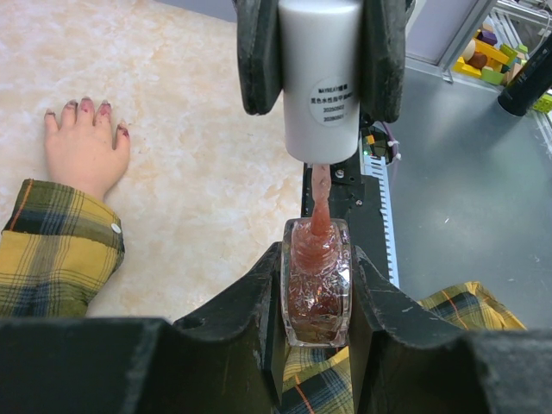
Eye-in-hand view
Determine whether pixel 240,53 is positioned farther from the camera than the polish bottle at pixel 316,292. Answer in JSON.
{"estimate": false}
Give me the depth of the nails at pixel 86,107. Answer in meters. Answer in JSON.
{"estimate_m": 0.497}
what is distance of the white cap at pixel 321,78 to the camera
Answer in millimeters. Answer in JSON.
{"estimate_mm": 67}
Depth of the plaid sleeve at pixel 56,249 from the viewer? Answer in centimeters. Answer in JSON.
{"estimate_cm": 35.9}
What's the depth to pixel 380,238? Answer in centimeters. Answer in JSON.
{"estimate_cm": 50.0}
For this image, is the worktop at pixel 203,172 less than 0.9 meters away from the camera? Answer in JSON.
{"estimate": true}
